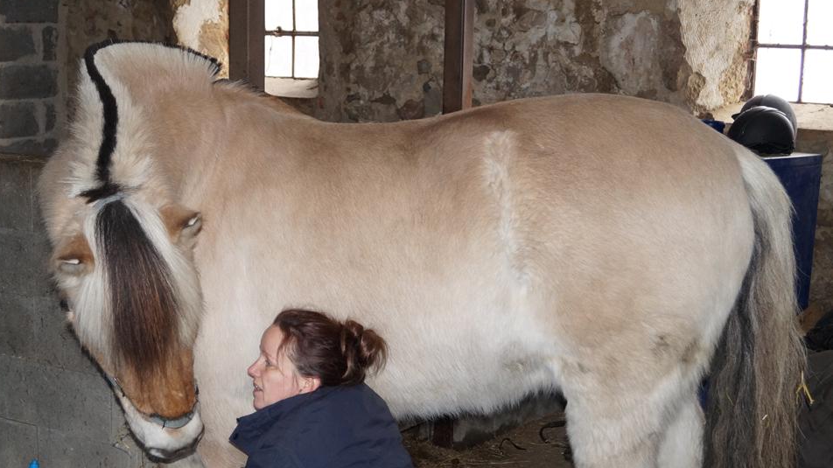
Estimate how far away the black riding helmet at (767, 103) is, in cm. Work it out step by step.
Opposite edges: (733, 115), (796, 132)
Actual size ≈ 32.0 cm
Size in the image = √((796 - 733)² + (132 - 115)²) = 65 px
Focal length ≈ 1020 px
Distance from the camera = focal length × actual size / size in the image = 1020 × 32.0 / 65 = 502.2 cm
